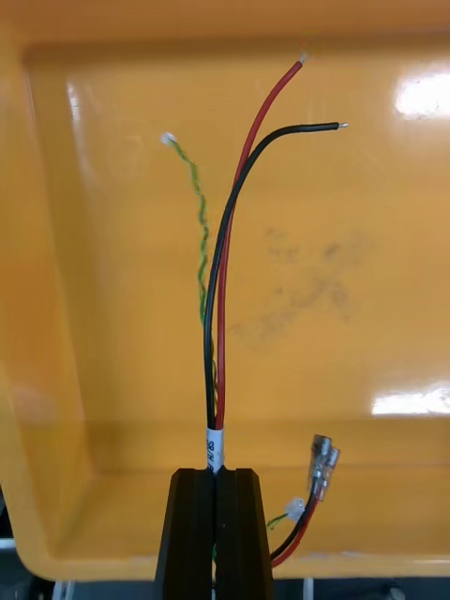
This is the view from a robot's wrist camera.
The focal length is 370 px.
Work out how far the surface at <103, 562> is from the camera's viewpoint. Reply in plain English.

Roughly 208 millimetres.

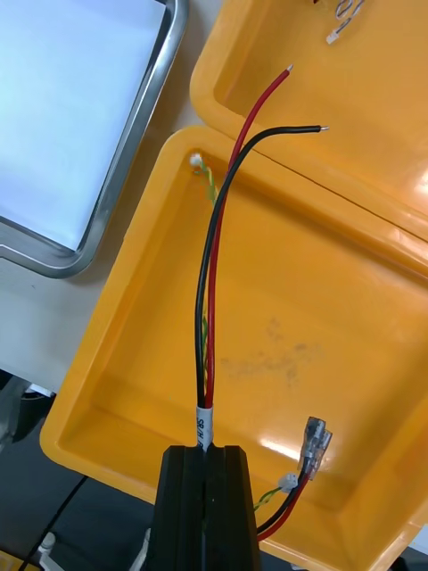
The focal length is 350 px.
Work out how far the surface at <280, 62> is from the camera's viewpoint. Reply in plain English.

Roughly 278 millimetres.

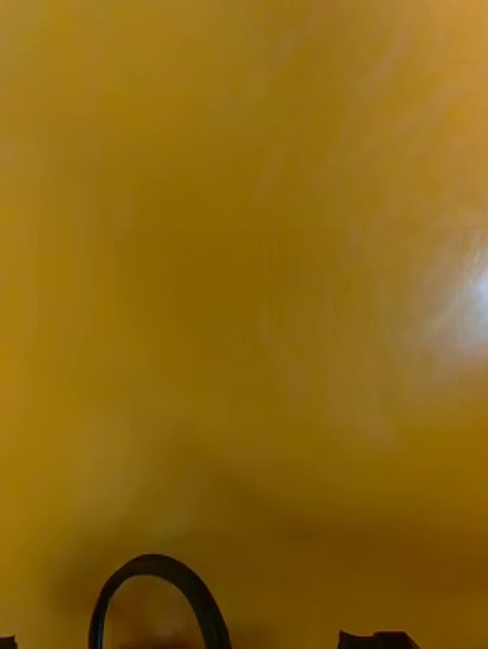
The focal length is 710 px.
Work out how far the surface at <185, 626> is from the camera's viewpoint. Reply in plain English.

Roughly 116 millimetres.

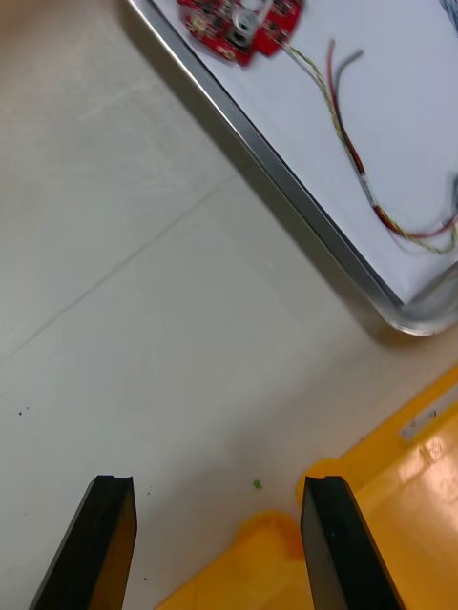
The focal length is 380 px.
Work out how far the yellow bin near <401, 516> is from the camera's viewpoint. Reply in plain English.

Roughly 292 millimetres.

